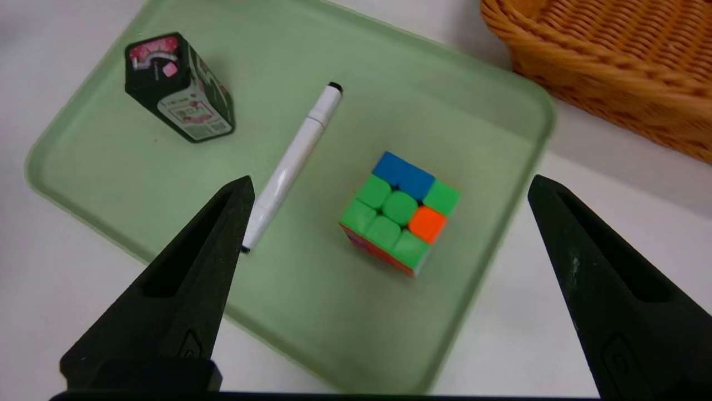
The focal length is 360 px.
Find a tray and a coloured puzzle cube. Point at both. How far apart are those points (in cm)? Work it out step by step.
Tray: pixel (362, 322), depth ≈ 25.4 cm
Coloured puzzle cube: pixel (394, 218), depth ≈ 21.5 cm
Difference across the image ≈ 7.7 cm
Depth difference = 25.4 − 21.5 = 3.9 cm
Total distance = √(difference across the image² + depth difference²) = √(7.7² + 3.9²) = 8.6 cm
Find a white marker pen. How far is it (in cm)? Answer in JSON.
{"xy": [268, 202], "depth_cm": 27.1}
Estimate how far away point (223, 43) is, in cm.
33.4
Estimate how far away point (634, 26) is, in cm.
29.3
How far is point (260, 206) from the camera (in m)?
0.27
